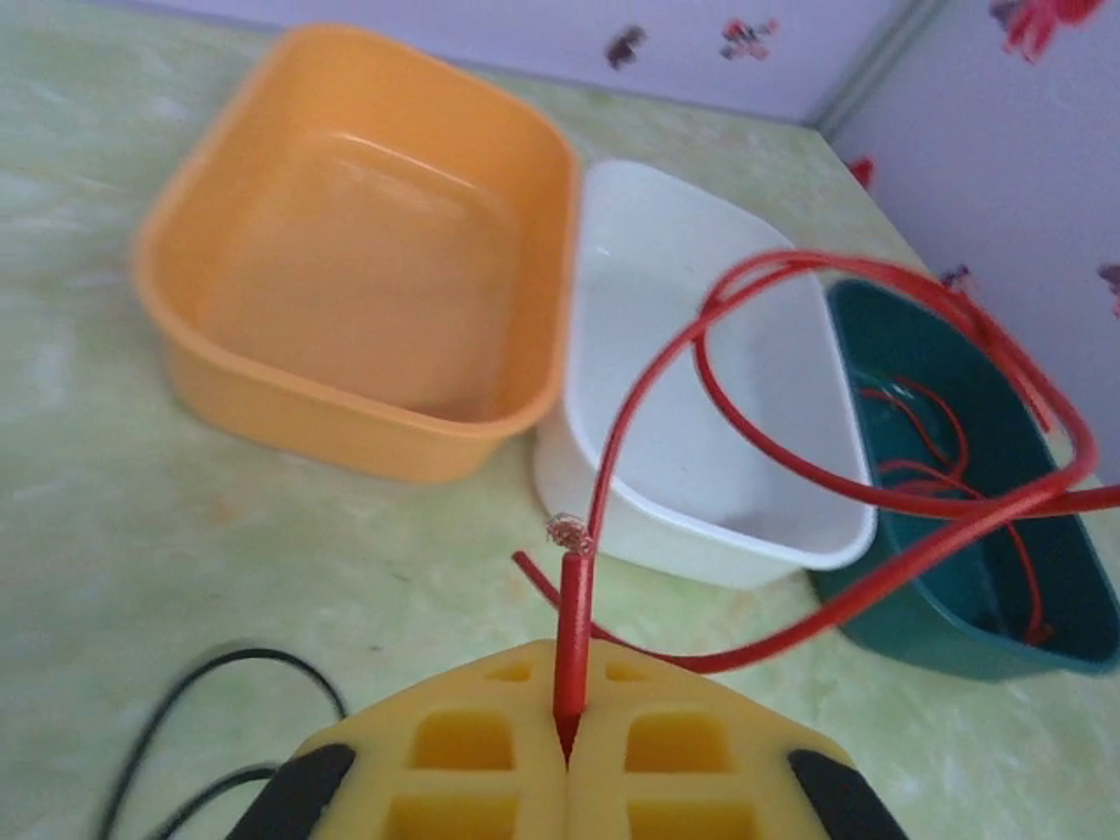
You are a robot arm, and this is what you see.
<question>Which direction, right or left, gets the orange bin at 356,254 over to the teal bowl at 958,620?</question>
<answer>right</answer>
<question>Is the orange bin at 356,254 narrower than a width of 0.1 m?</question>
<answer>no</answer>
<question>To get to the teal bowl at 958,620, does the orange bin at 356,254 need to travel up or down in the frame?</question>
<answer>down</answer>
